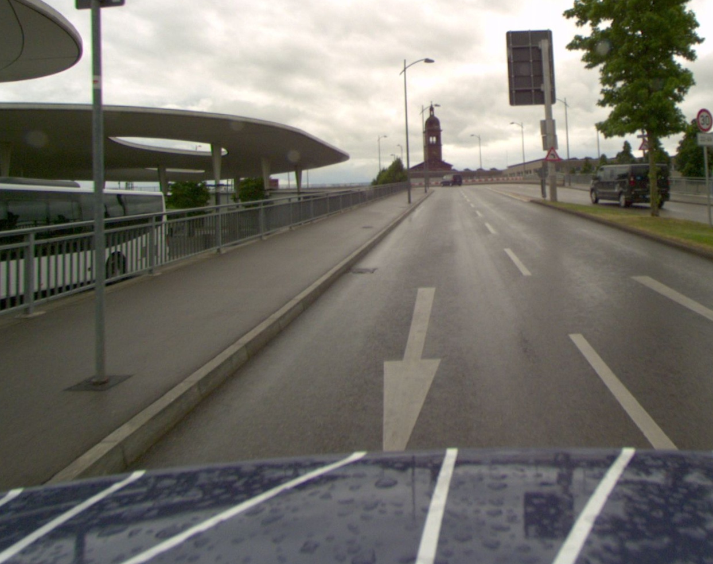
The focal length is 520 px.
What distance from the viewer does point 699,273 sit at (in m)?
7.37

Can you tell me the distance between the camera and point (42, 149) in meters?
36.8

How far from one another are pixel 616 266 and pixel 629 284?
1542mm

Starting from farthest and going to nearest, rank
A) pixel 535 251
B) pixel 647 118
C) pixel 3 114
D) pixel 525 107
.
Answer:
pixel 3 114, pixel 525 107, pixel 647 118, pixel 535 251

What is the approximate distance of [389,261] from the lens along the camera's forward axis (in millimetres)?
11236

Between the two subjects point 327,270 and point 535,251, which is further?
point 535,251

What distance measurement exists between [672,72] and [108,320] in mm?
13623

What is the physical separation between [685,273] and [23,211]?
16612 mm

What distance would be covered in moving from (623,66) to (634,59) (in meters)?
0.56

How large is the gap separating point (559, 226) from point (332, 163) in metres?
43.3

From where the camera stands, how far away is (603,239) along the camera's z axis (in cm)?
1158

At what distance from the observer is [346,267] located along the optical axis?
10071mm

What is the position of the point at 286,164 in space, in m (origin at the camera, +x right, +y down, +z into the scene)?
(-6.49, -11.73, 52.76)

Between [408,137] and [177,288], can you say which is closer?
[177,288]

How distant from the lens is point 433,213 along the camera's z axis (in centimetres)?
2308

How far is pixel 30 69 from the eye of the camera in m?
18.4

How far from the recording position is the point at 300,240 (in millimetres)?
14532

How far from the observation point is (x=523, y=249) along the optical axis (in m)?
11.0

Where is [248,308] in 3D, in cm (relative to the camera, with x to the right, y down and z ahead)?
(-131, 29, 731)

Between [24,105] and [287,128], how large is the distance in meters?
13.1

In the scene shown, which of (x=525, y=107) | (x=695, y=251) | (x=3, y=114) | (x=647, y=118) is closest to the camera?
(x=695, y=251)

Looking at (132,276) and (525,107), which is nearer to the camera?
(132,276)

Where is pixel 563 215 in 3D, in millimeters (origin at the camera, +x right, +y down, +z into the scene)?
(7527, -2282, 17715)
